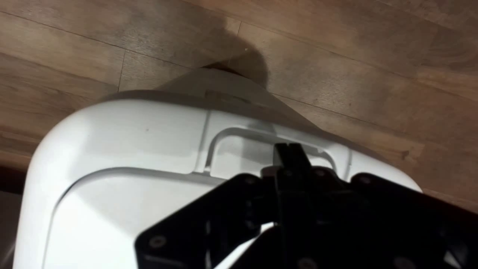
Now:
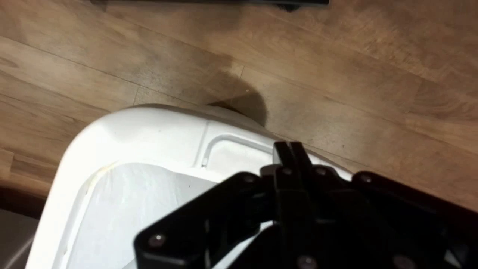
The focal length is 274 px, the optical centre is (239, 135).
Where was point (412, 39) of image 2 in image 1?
out of view
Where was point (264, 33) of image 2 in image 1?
out of view
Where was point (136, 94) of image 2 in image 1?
[123, 60]
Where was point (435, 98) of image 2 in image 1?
[451, 48]
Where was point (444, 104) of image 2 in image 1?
[460, 53]
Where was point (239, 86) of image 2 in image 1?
[236, 45]
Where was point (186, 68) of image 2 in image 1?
[176, 27]
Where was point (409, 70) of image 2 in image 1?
[424, 16]
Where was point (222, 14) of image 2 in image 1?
out of view
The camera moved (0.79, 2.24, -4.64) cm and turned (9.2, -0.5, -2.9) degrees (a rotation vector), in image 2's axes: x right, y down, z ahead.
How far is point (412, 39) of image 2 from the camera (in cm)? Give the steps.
In image 1: out of view, so can't triangulate
Estimated depth ≈ 75.0 cm
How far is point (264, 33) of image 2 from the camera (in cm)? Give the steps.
In image 1: out of view, so can't triangulate
Estimated depth ≈ 72.3 cm
